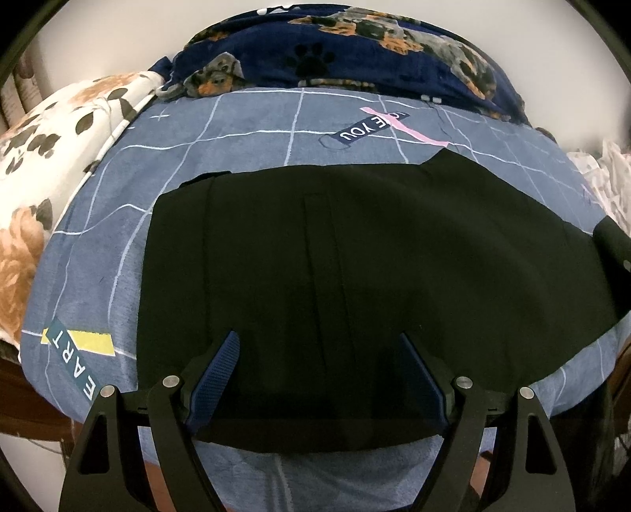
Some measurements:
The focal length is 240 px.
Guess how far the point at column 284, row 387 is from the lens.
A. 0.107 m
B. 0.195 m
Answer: A
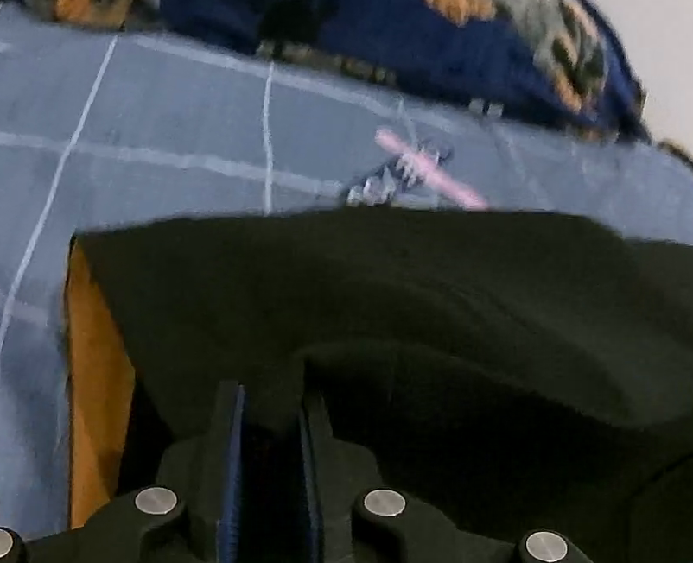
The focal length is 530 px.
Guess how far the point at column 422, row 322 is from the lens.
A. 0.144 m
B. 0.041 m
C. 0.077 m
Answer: A
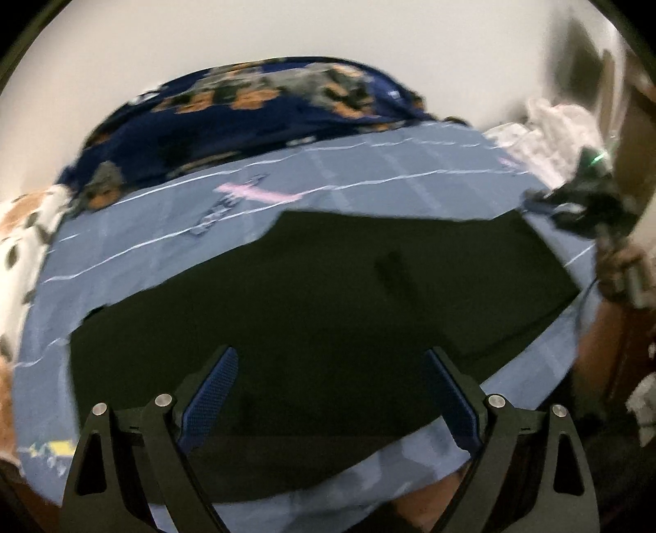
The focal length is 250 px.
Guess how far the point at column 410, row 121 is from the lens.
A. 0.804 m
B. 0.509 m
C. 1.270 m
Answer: B
